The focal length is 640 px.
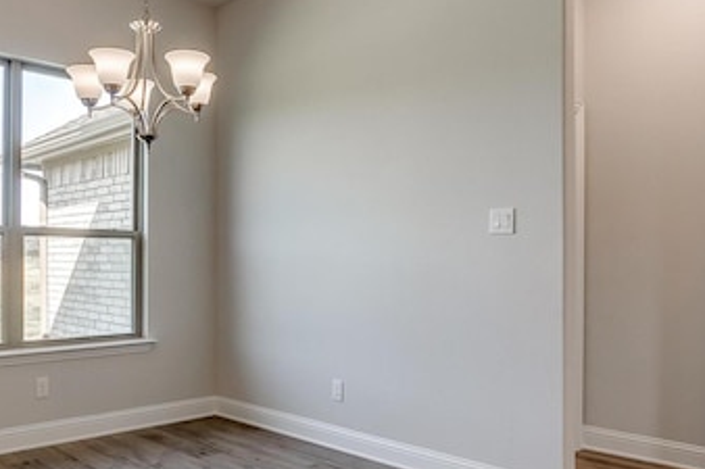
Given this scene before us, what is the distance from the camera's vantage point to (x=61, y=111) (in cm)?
400

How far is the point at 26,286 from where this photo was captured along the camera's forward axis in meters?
3.77

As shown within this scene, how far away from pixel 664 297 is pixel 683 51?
136cm

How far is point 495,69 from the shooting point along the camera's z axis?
3307mm

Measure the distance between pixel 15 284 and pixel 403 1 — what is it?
111 inches

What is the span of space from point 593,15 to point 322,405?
289 cm

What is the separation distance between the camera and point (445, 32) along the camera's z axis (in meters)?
3.51

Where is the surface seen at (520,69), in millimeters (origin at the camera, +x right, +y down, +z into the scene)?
(779, -776, 3217)

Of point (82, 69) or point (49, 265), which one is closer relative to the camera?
point (82, 69)

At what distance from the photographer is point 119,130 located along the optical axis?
4.32 meters

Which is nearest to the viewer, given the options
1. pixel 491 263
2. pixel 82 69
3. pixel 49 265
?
pixel 82 69

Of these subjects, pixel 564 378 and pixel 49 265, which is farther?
pixel 49 265

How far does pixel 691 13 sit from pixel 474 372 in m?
2.31

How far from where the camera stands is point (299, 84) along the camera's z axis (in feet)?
13.9

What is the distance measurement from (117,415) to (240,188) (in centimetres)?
178

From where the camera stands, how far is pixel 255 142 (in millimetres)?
4478

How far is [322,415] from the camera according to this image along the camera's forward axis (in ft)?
13.1

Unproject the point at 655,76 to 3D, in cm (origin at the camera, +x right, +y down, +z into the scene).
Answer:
(169, -89, 392)

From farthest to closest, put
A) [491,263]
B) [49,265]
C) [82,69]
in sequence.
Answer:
[49,265]
[491,263]
[82,69]

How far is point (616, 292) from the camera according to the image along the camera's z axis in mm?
4002

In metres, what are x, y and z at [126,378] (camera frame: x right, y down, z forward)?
(-1.53, 0.97, 4.14)

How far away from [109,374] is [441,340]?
2184 mm

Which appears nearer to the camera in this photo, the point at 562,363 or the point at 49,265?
the point at 562,363
